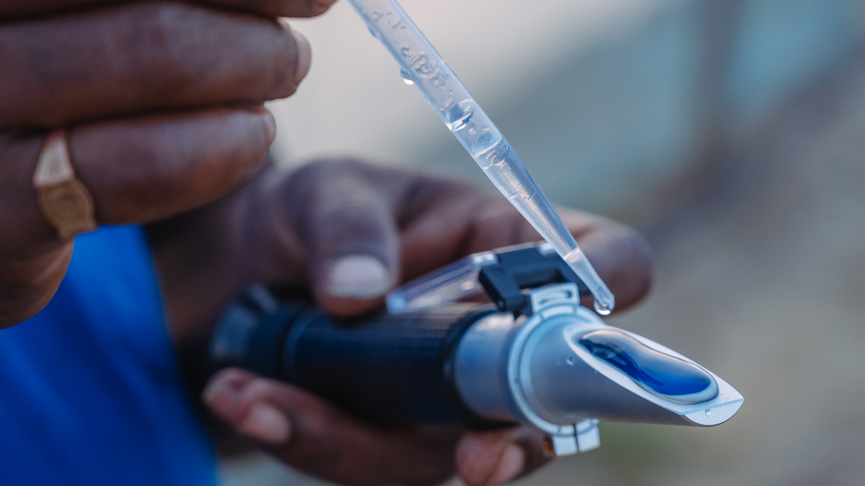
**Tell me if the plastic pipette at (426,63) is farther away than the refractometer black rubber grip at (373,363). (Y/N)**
N

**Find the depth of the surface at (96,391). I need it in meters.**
In this image, the depth of the surface at (96,391) is roughly 0.324 meters.

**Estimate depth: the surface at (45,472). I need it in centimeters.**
Along the camera's viewing axis, the surface at (45,472) is 31.0 centimeters out.

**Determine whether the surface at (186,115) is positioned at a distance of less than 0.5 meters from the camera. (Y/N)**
Y

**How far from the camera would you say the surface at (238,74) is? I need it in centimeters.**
The surface at (238,74) lies at roughly 20.5 centimeters from the camera.

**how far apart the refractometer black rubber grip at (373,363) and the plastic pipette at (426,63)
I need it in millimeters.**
A string stretched from the refractometer black rubber grip at (373,363) to the plastic pipette at (426,63) would measure 93 millimeters.

